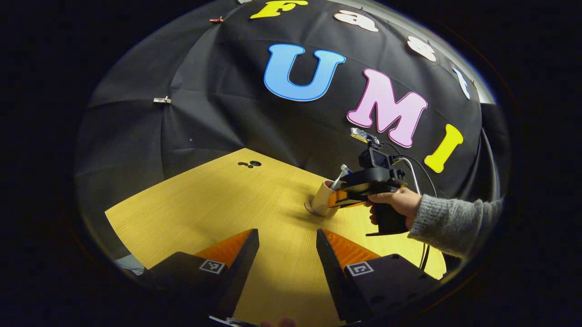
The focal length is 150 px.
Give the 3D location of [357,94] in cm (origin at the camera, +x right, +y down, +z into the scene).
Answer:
(27.7, -33.2, 46.7)

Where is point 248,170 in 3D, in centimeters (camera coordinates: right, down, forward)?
(-14.9, 1.6, 53.3)

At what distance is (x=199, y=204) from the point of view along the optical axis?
29.4 centimetres

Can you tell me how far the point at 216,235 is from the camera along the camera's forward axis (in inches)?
9.32

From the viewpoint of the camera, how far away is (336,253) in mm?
99

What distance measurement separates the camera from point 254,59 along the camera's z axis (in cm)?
46.3

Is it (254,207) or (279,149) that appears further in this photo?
(279,149)

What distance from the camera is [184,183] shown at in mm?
330

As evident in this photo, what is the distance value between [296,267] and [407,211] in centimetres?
23.0

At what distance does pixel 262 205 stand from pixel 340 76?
0.604m

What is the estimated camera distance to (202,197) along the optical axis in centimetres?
31.8

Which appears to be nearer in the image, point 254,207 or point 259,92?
point 254,207

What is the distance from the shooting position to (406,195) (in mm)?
175

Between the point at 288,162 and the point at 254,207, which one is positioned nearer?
the point at 254,207

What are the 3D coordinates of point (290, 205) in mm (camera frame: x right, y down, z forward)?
(7, 130, 424)

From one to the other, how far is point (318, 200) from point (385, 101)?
53.2 centimetres

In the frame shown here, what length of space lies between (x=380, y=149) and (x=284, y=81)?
528 millimetres

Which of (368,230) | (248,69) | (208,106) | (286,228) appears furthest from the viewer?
(208,106)

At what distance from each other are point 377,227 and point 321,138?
0.471 metres

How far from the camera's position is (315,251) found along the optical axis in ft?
0.893

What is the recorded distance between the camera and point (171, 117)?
49.8 cm

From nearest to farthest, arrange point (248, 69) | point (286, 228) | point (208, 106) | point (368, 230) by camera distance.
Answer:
point (286, 228) < point (368, 230) < point (248, 69) < point (208, 106)

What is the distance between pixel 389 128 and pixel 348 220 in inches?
18.27
